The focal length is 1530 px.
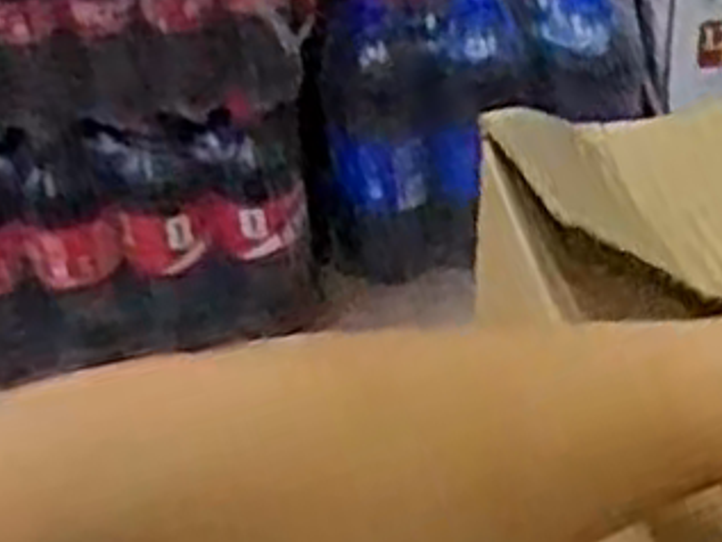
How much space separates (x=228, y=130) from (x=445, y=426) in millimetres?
1019

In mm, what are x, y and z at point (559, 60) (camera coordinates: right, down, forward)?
(180, -192, 1379)

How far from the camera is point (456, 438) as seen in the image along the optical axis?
12.55 inches

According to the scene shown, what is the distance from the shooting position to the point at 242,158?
1.358 meters

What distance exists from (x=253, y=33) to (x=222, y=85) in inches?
2.23

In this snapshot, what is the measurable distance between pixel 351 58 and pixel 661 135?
77.3 centimetres

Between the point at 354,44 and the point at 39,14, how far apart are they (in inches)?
12.01

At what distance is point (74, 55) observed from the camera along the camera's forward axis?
117.7 centimetres

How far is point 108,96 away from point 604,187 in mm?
701

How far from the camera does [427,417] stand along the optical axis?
315mm

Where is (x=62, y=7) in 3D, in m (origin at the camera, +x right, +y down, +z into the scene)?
(-0.213, -0.190, 1.120)

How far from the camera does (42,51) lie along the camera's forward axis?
1.160 m

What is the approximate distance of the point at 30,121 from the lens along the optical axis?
4.083 feet

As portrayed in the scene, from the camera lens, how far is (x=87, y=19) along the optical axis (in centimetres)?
113.8

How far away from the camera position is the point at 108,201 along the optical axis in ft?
4.487

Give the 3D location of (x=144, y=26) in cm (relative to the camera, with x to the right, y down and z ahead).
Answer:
(-16.2, -18.5, 116.9)

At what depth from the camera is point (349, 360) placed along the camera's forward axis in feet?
1.026
